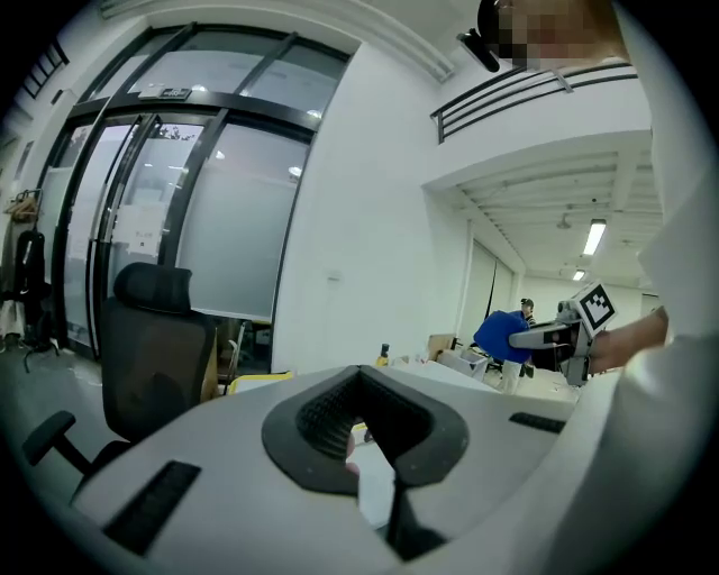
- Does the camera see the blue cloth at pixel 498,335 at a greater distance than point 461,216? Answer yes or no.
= No.
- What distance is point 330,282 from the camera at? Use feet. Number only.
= 4.2
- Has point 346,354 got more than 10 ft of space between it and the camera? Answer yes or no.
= No.
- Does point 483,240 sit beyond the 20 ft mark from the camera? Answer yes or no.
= No.
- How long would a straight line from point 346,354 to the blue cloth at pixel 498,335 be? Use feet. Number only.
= 4.2
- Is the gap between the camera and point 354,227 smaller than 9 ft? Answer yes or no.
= Yes.
